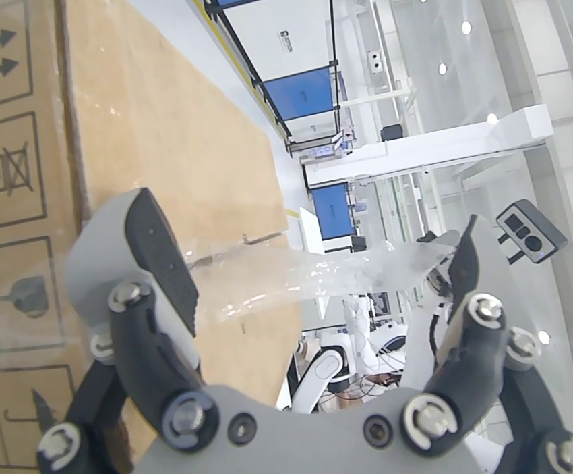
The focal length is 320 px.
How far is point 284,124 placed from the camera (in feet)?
19.07

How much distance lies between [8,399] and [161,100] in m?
0.13

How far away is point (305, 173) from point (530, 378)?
7.55 metres

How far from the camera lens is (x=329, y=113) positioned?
5.54 m

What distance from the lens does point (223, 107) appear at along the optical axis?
235 mm

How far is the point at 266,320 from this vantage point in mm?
278

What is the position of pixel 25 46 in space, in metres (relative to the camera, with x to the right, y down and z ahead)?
(-0.083, -0.060, 0.097)

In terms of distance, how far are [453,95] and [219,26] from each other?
6.05 m

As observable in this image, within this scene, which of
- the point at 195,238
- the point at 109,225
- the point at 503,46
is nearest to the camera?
the point at 109,225

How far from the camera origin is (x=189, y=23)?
235.5cm

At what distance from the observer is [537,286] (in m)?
5.60

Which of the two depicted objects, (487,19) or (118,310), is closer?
(118,310)

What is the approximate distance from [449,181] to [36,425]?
8.14 m

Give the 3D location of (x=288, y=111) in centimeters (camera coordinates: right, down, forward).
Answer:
(4.0, -209.2, 521.6)

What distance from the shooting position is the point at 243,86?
3674 mm

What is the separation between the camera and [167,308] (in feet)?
0.28

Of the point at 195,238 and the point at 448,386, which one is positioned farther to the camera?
the point at 195,238

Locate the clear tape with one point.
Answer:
(300,273)
